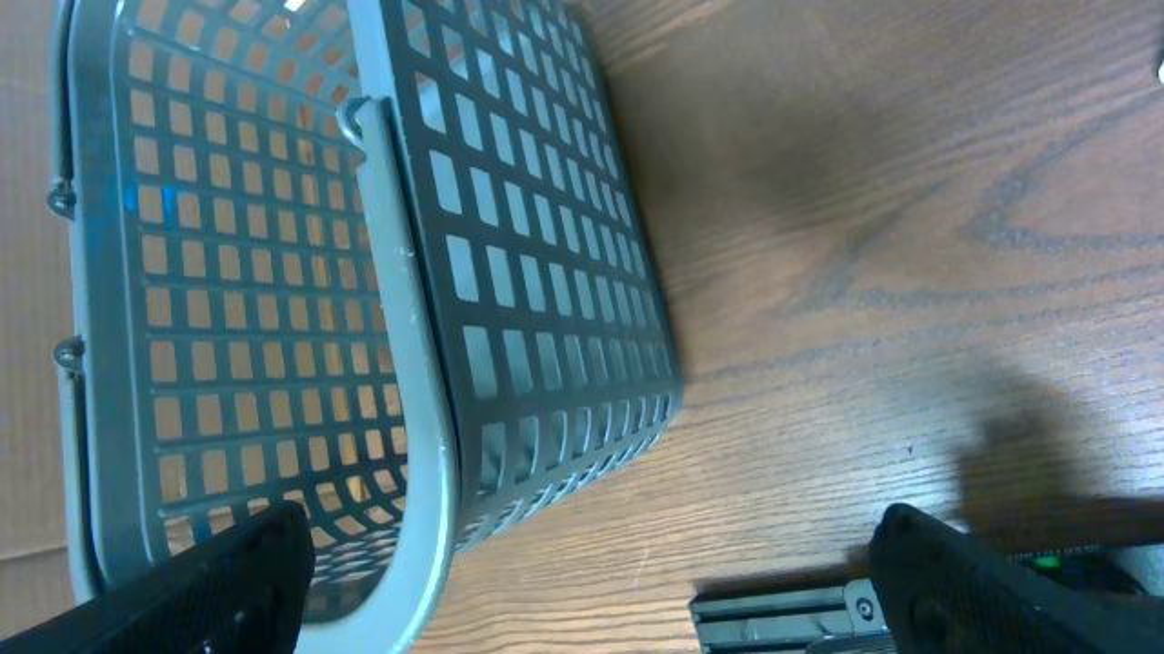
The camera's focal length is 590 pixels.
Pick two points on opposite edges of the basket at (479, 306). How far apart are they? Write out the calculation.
Real size ≈ 31.1 cm
Opposite edges: (77, 325), (666, 325)
Size in the image = 666 − 77 = 589 px
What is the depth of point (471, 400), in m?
0.177
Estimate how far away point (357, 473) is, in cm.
37.7
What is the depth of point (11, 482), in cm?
46.7
